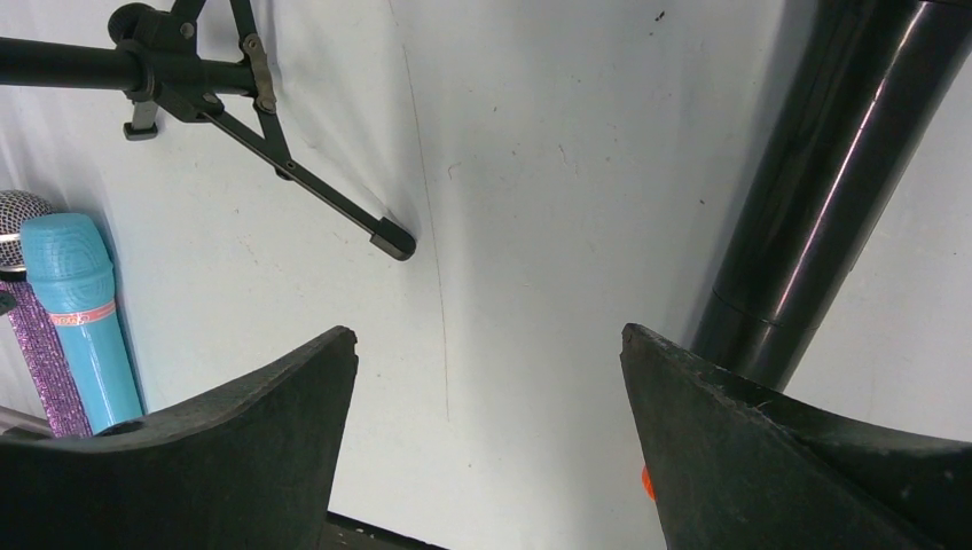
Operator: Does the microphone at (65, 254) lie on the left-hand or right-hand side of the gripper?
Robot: Left.
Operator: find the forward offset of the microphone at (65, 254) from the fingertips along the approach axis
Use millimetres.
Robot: 131 mm.
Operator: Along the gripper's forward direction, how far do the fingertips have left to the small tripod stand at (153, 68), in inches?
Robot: 3.8 in.
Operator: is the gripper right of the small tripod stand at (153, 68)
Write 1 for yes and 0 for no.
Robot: 1
